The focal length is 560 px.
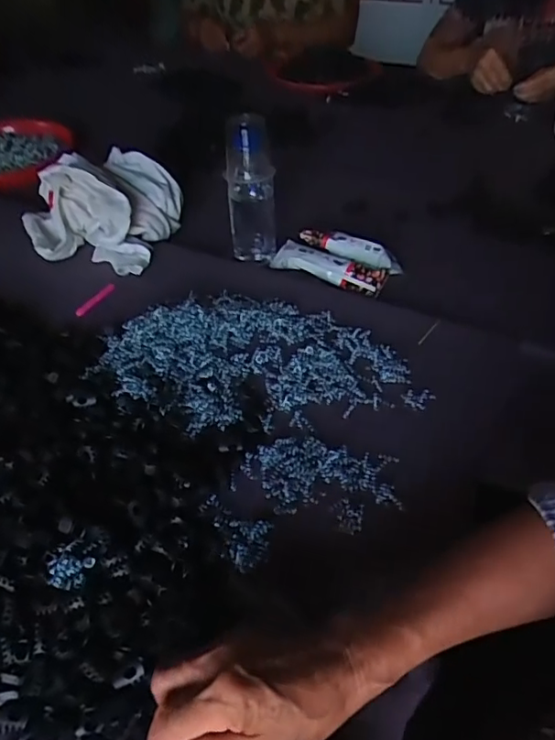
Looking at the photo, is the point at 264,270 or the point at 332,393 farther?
the point at 264,270

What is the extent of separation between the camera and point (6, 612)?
0.368 metres

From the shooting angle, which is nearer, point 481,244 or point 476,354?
point 476,354

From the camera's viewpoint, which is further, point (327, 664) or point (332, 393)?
point (332, 393)

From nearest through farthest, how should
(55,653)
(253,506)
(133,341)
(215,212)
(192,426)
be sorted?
(55,653), (253,506), (192,426), (133,341), (215,212)

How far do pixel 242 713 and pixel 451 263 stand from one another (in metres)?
0.685

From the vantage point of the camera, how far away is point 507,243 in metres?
0.799

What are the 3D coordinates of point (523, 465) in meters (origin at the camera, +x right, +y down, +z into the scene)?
(0.285, 0.111, 0.653)

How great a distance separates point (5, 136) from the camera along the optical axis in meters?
1.096

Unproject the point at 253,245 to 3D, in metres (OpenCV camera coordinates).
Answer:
(-0.035, -0.177, 0.802)

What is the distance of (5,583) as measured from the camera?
0.376 m

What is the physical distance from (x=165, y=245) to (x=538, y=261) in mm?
535

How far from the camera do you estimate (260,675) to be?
0.309 metres

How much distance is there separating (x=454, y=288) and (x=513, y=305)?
0.091m

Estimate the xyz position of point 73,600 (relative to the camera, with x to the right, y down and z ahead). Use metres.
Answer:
(-0.135, 0.153, 0.373)

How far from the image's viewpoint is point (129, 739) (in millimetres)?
349

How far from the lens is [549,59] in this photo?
43.92 inches

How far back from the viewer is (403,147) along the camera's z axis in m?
1.113

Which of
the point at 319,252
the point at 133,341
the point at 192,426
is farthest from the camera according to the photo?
the point at 319,252

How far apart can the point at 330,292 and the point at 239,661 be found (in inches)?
19.21

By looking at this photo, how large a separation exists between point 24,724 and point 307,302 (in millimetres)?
513

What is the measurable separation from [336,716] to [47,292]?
62.4 centimetres

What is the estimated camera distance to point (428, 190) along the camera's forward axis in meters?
1.196
